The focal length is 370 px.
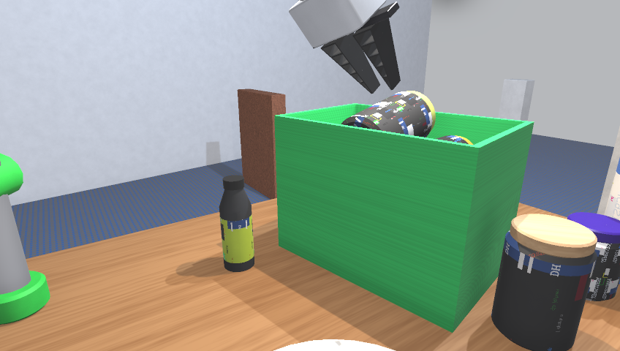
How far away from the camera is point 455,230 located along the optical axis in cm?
39.4

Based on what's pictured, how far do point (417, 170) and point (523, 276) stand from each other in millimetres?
152

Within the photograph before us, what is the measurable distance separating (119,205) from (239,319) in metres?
2.303

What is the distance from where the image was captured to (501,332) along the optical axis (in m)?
0.417

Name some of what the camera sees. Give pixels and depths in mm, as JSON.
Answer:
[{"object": "bottle", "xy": [236, 225], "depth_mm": 524}, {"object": "jar", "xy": [543, 281], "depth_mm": 370}]

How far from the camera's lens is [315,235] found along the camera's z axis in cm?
55.2

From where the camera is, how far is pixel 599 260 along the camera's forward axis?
1.504ft

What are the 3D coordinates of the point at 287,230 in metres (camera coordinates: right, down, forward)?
(-0.036, 0.089, 0.596)

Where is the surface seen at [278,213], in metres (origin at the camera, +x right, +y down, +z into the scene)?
(-0.051, 0.063, 0.601)

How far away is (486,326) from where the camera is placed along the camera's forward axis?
43.6 centimetres

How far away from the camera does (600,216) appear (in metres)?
0.495

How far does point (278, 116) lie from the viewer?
0.549 metres

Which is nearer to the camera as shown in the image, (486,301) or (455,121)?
(486,301)

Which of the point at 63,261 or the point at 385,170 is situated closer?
the point at 385,170

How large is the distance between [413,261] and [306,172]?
0.628ft

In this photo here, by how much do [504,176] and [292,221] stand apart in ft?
1.000

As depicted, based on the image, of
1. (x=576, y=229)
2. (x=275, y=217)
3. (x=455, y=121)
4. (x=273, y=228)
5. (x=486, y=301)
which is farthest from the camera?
(x=275, y=217)

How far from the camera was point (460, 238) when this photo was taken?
393 millimetres
